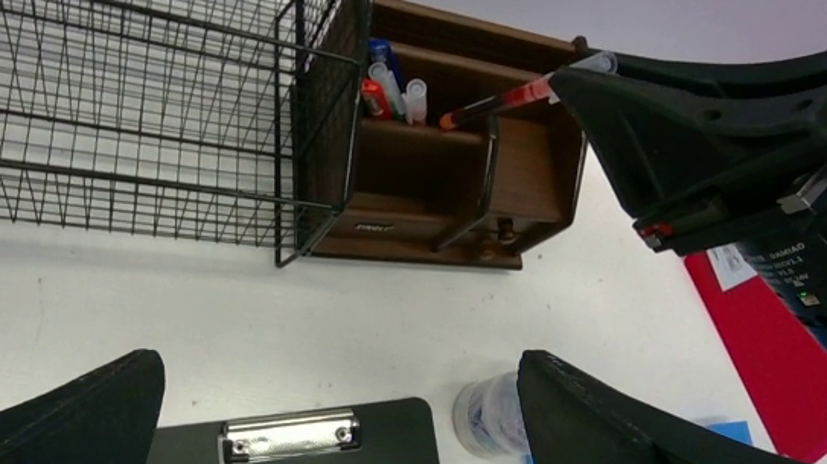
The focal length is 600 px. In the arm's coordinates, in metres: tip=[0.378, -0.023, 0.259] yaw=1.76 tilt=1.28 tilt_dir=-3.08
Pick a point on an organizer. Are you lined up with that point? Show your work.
Organizer: pixel (457, 174)
Where the gripper would land, going straight down: (196, 459)
Gap right in the image ≈ 0.157 m
Gap up in the image ≈ 0.200 m
Image right, in the arm's axes = (cos(yaw), sin(yaw)) = (cos(1.76), sin(1.76)) = (-0.188, 0.982)
Image up, in the arm's axes = (-sin(yaw), cos(yaw)) = (-0.982, -0.188)
Move = gap right × image right + gap up × image up = 0.157 × (-0.188, 0.982) + 0.200 × (-0.982, -0.188) = (-0.226, 0.117) m
Target = tip + move = (0.378, -0.023) + (-0.226, 0.117) = (0.152, 0.094) m
Length of the move = √((-0.226)² + 0.117²) = 0.254 m
Lined up (within 0.02 m)? 0.254 ≥ 0.02, so no
